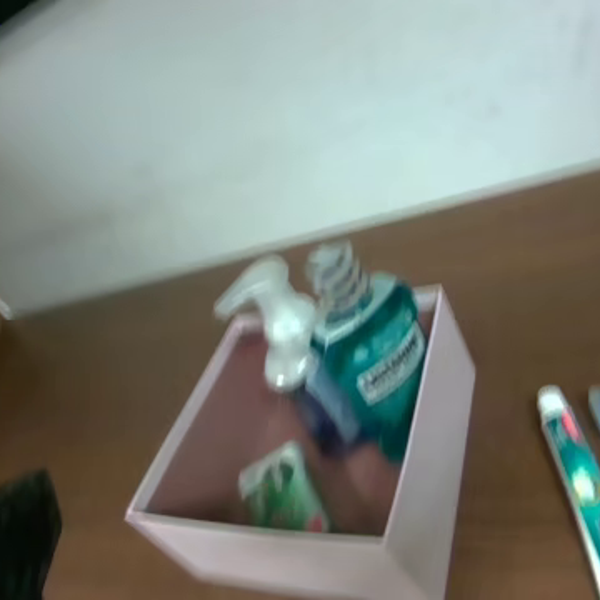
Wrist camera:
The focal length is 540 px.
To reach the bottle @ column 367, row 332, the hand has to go right.
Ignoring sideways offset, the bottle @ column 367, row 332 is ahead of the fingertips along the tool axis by 23 centimetres.
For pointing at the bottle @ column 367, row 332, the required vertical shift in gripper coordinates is down.
